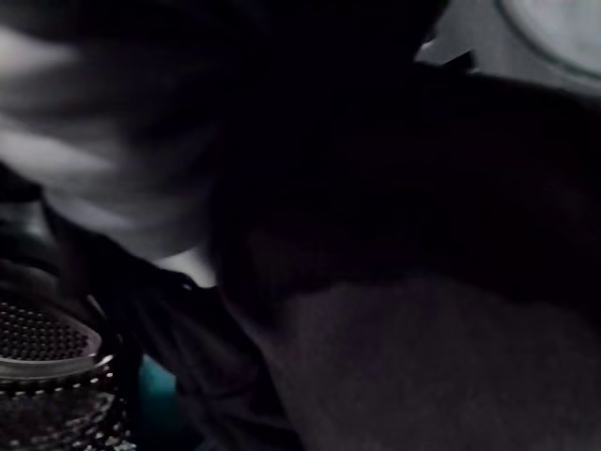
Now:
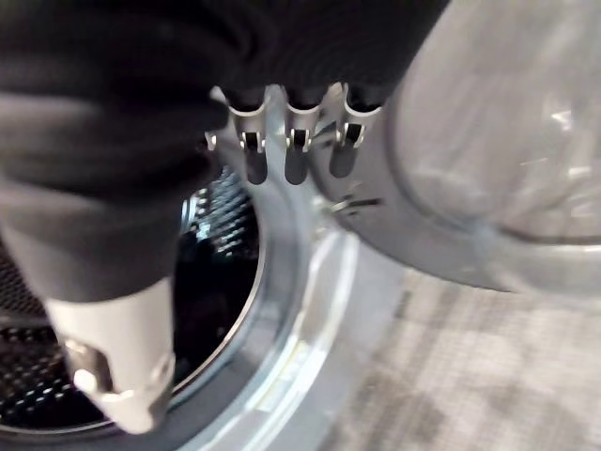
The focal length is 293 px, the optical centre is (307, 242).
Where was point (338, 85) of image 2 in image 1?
moved
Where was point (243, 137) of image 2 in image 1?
moved
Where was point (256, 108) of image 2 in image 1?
moved
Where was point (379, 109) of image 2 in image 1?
moved
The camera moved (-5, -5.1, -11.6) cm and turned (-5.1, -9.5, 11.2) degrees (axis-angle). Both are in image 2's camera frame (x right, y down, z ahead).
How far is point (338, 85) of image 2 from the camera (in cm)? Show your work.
Match in image 1: it moved, so can't triangulate
Depth by eye ~ 6.9 cm
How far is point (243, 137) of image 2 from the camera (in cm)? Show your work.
Match in image 1: it moved, so can't triangulate
Depth by eye ~ 14.4 cm
